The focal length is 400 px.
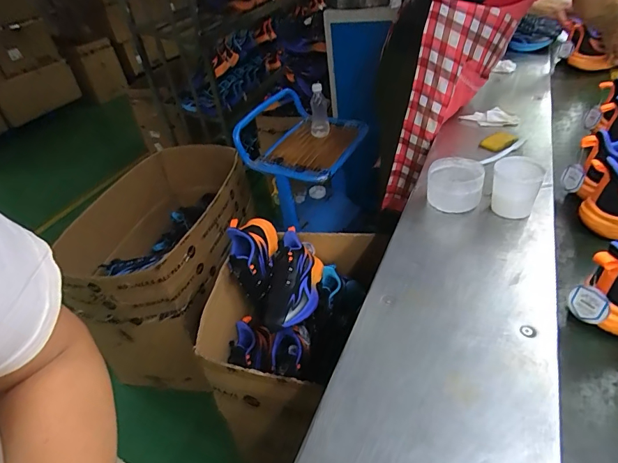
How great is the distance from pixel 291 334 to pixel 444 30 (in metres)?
0.738

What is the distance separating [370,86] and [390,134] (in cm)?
18.0

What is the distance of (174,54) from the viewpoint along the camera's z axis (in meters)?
1.847

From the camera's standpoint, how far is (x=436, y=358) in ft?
1.595

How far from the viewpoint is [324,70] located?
5.138 feet

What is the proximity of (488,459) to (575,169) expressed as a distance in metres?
0.536

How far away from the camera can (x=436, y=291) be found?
22.44 inches

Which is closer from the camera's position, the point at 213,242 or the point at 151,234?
the point at 213,242

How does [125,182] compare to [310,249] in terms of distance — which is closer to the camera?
[310,249]

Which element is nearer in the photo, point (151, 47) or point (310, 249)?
point (310, 249)

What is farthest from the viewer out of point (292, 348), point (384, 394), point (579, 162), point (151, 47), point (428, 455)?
point (151, 47)

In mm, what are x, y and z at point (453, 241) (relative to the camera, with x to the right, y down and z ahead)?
(236, 16, 656)

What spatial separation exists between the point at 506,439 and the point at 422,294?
210mm

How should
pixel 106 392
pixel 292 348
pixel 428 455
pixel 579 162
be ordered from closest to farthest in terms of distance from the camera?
pixel 106 392, pixel 428 455, pixel 579 162, pixel 292 348

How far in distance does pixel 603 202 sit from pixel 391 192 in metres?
0.537

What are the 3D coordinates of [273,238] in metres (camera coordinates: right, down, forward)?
(-0.087, 0.018, 0.971)

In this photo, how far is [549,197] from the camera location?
717 millimetres

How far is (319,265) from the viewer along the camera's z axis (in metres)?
0.988

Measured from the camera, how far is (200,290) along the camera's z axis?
1.152 meters

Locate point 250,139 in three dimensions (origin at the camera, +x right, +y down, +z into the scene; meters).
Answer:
(-0.303, -0.480, 2.093)

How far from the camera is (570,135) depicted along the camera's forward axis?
2.969 ft

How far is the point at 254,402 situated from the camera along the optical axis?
76.1cm

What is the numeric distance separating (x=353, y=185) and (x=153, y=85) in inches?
43.88
